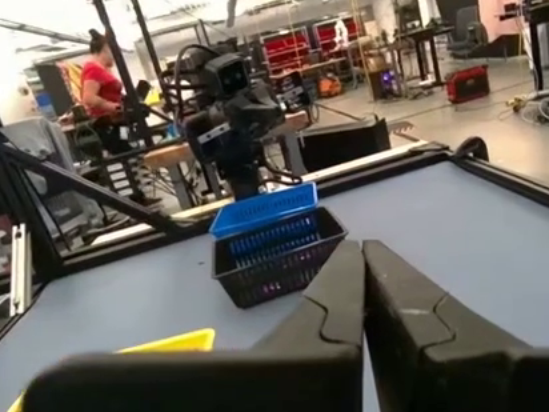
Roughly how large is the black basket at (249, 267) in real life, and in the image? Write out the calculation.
Actual size ≈ 14.3 cm
Edges: (217, 279), (344, 236)
Apparent size = √((344 − 217)² + (279 − 236)²) = 134 px
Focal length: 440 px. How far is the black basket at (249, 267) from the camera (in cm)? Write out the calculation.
Depth = focal length × actual size / apparent size = 440 × 14.3 / 134 = 47.0 cm
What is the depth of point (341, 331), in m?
0.063
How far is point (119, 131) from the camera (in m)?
2.301
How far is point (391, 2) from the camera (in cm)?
502.2
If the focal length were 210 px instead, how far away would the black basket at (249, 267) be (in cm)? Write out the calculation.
Depth = focal length × actual size / apparent size = 210 × 14.3 / 134 = 22.4 cm
